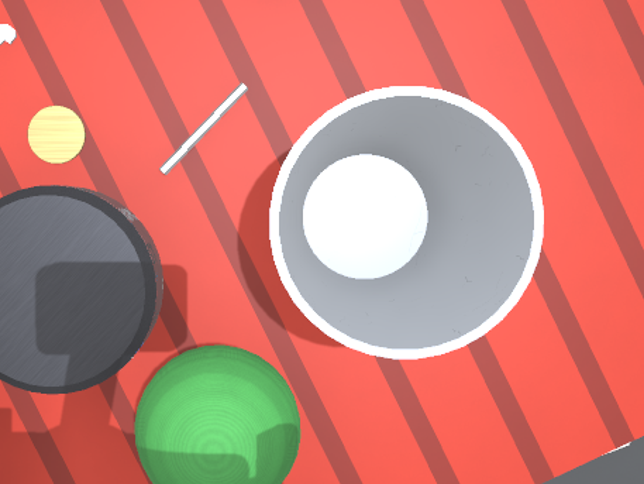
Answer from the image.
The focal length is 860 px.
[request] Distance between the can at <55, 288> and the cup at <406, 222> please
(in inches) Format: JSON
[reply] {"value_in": 5.9}
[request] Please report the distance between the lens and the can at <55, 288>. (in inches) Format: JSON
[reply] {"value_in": 13.2}
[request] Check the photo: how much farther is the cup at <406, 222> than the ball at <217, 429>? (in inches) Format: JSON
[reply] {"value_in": 2.5}
